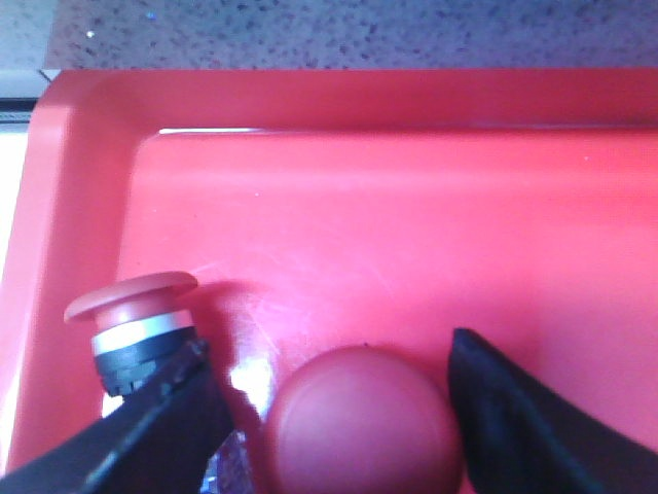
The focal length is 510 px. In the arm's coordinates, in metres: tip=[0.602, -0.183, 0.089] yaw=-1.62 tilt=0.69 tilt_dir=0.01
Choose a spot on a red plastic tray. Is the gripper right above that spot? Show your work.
Red plastic tray: pixel (389, 210)
Spot straight below the gripper: (338, 374)
Gap right in the image ≈ 0.017 m
Gap up in the image ≈ 0.061 m
Image right, in the arm's axes = (cos(yaw), sin(yaw)) = (cos(-1.62), sin(-1.62)) = (-0.049, -0.999)
Image up, in the arm's axes = (-sin(yaw), cos(yaw)) = (0.999, -0.049)
Move = gap right * image right + gap up * image up = 0.017 * (-0.049, -0.999) + 0.061 * (0.999, -0.049) = (0.060, -0.020) m
Target = tip + move = (0.602, -0.183) + (0.060, -0.020) = (0.662, -0.203) m
Length of the move = sqrt(0.060^2 + (-0.020)^2) = 0.063 m
Lined up (within 0.02 m)? 0.063 >= 0.02, so no
